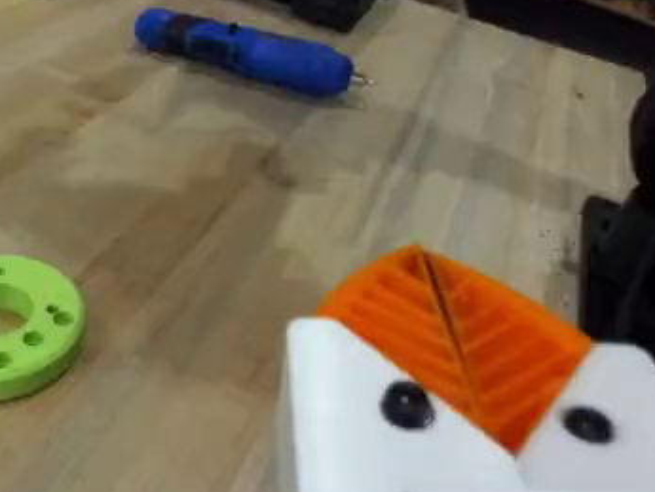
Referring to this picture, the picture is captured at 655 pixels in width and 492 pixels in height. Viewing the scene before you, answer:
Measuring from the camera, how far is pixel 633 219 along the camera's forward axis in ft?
1.591

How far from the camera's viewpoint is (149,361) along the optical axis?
35.5 centimetres

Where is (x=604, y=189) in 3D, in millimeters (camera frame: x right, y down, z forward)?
(243, -50, 644)

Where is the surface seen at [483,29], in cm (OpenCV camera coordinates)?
(19.9, -28.1, 92.5)

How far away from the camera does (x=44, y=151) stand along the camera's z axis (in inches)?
18.77

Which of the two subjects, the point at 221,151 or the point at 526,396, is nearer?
the point at 526,396

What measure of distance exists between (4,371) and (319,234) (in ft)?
0.781

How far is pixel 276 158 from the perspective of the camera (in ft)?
1.797

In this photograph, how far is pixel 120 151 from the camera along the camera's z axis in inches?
19.71

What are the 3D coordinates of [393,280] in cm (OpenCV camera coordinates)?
(1.5, 0.8, 16.8)

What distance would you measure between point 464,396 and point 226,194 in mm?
367

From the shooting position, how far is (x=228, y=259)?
0.437m

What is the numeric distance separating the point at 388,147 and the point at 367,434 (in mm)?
503

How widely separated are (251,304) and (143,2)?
466 millimetres

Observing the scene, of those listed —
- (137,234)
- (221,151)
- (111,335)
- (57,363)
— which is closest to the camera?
(57,363)

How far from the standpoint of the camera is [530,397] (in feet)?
0.472

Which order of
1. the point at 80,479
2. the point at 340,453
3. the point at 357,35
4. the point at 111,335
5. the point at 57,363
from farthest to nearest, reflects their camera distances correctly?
the point at 357,35 → the point at 111,335 → the point at 57,363 → the point at 80,479 → the point at 340,453

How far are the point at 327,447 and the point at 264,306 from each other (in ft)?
0.974

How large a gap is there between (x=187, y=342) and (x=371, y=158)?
272 millimetres

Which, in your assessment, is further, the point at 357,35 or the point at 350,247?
the point at 357,35

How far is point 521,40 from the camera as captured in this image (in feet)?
3.007

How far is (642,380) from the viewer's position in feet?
0.465

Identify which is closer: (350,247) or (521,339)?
(521,339)
